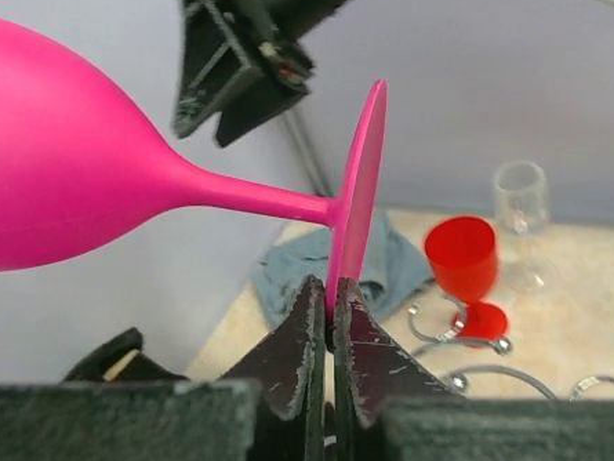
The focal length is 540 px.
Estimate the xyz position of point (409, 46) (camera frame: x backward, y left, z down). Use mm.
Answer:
(-784, -151, -271)

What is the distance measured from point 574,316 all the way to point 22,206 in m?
0.688

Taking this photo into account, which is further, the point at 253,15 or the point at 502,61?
the point at 502,61

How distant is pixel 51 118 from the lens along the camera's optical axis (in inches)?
5.30

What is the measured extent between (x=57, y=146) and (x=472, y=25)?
695mm

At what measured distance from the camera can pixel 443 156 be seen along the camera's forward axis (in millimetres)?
895

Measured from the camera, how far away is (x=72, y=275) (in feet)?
2.301

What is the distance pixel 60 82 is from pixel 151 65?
65.9 centimetres

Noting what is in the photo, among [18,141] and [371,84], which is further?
[371,84]

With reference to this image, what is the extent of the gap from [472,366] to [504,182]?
0.235m

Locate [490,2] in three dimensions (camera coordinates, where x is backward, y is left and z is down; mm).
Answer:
(-680, -238, -295)

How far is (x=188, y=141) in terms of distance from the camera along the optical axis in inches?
32.60

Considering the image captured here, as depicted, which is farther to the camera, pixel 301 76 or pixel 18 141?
pixel 301 76

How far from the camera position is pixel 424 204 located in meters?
0.932

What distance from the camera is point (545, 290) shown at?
717 mm

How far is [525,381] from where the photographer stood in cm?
63.6

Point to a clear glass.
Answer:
(519,202)

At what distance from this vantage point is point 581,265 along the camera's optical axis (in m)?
0.724
